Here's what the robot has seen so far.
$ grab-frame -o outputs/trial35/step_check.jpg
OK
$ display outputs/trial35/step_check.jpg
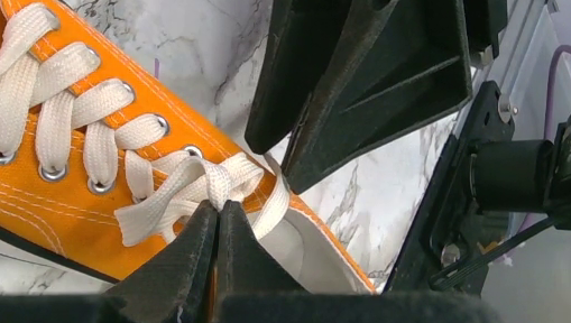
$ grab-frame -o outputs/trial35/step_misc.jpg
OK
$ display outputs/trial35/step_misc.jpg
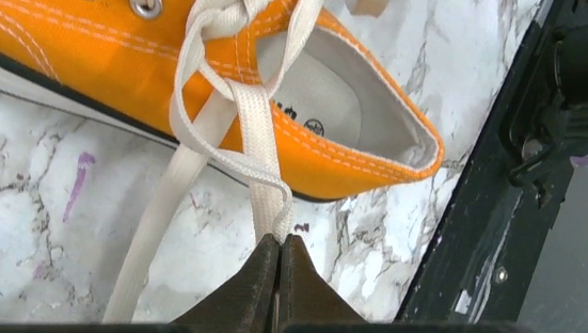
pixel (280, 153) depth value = 16.6 centimetres
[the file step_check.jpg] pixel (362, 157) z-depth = 34.9 centimetres
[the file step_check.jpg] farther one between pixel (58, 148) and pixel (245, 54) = Pixel (245, 54)
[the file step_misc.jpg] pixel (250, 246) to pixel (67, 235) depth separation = 4.5 centimetres
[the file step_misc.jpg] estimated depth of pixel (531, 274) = 36.7 centimetres
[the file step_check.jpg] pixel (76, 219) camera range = 16.4 centimetres
